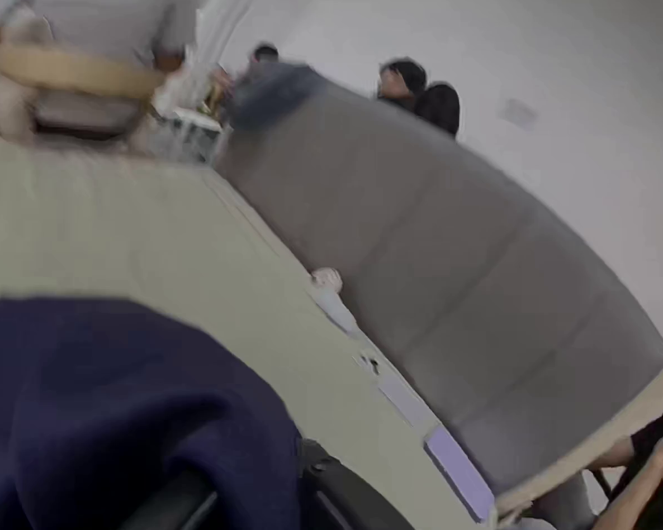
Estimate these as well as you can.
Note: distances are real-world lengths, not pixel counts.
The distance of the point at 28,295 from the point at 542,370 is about 66 centimeters.
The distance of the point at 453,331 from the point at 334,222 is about 30 centimeters.
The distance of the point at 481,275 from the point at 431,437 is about 26 centimeters.
